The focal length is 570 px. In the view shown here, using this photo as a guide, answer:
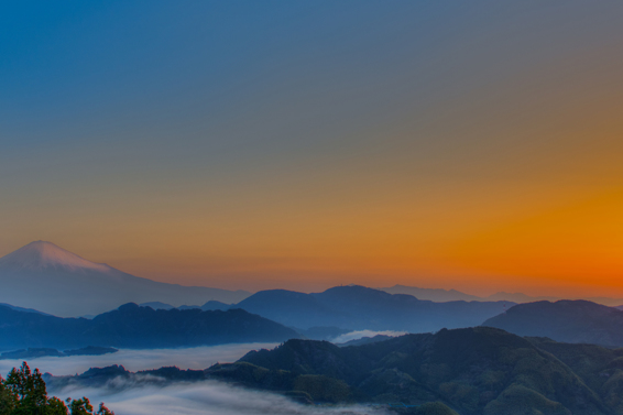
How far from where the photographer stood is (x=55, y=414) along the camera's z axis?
238 feet

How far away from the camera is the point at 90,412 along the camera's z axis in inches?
3141

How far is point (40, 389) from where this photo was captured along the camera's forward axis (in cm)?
7582

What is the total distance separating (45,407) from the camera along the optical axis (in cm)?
7229
